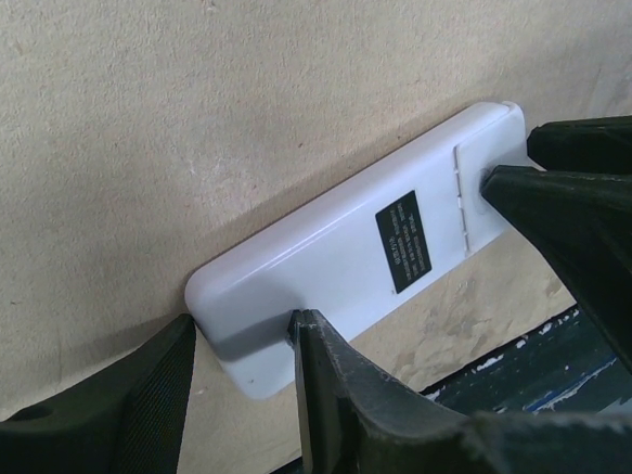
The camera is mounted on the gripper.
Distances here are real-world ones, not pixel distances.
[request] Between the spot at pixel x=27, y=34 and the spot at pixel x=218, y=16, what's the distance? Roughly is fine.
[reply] Roughly 5 centimetres.
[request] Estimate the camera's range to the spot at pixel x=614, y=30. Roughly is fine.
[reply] Roughly 21 centimetres.
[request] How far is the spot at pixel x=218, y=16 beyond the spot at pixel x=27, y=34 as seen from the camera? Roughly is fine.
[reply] Roughly 2 centimetres.
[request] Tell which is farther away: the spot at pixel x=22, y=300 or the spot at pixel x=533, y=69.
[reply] The spot at pixel x=533, y=69.
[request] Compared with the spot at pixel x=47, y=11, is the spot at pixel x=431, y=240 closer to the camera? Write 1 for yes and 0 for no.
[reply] 0
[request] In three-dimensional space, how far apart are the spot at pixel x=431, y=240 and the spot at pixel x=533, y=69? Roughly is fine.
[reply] Roughly 8 centimetres.
